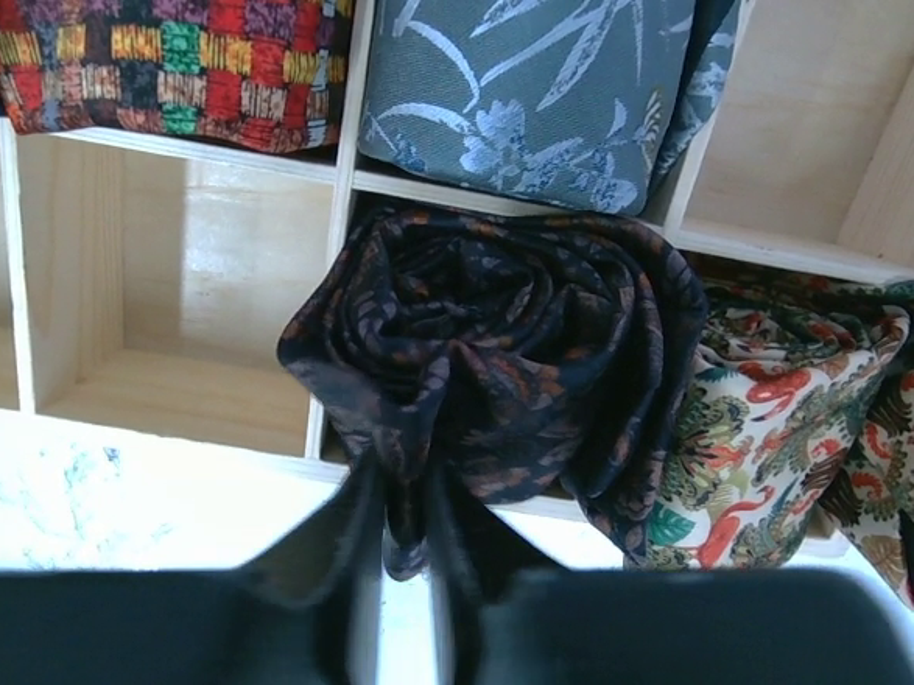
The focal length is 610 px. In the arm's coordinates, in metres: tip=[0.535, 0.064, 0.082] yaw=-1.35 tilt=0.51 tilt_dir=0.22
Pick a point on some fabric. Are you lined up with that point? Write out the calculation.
Fabric: at (559, 101)
Going straight down, the gripper lands at: (405, 460)
Gap right in the picture ~ 0.028 m
Gap up in the picture ~ 0.079 m
Picture right, in the arm's axes = (cos(yaw), sin(yaw)) = (cos(-1.35), sin(-1.35)) = (0.219, -0.976)
Picture up, in the arm's axes = (-sin(yaw), cos(yaw)) = (0.976, 0.219)
Move = gap right * picture right + gap up * picture up = 0.028 * (0.219, -0.976) + 0.079 * (0.976, 0.219) = (0.083, -0.010) m
Goal = tip + move = (0.535, 0.064) + (0.083, -0.010) = (0.618, 0.054) m
Distance to move = sqrt(0.083**2 + (-0.010)**2) = 0.084 m
Lined up (within 0.02 m)? 0.084 >= 0.02, so no
